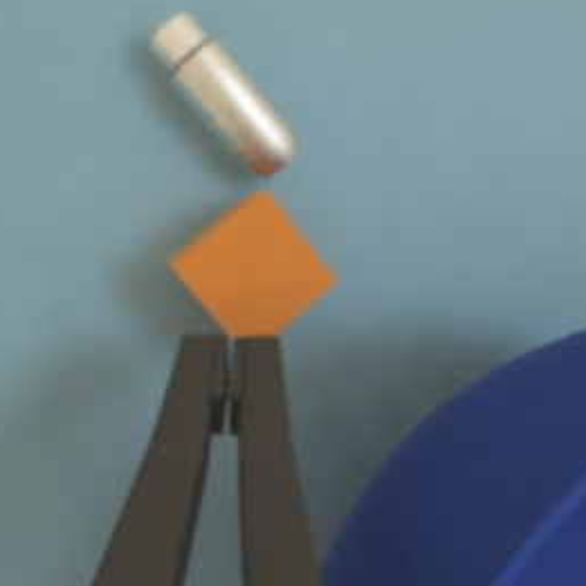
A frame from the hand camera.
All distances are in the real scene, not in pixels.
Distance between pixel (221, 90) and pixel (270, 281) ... 5.7 cm
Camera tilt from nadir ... 17°
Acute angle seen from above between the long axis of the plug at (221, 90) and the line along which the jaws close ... 47°
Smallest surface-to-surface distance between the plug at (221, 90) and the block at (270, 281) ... 0.7 cm
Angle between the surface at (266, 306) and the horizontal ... 0°
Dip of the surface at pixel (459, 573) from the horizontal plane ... 89°
